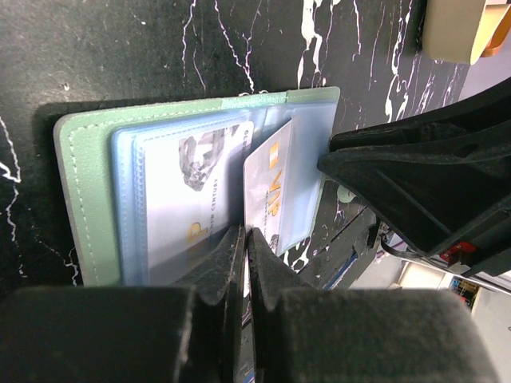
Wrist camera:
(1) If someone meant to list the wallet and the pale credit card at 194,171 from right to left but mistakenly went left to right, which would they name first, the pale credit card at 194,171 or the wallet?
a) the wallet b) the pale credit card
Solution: a
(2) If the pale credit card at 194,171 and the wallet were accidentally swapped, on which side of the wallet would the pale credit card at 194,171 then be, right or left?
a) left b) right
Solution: a
